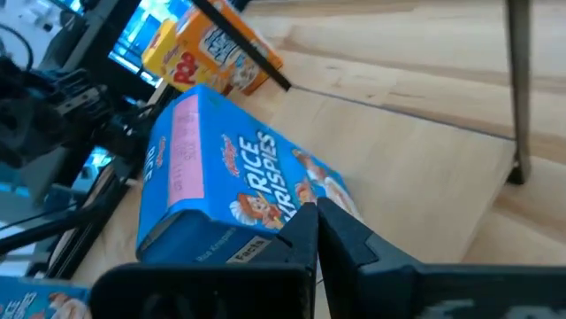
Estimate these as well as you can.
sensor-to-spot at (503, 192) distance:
0.185 m
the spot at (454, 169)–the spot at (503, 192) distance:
0.050 m
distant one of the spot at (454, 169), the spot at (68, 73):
the spot at (68, 73)
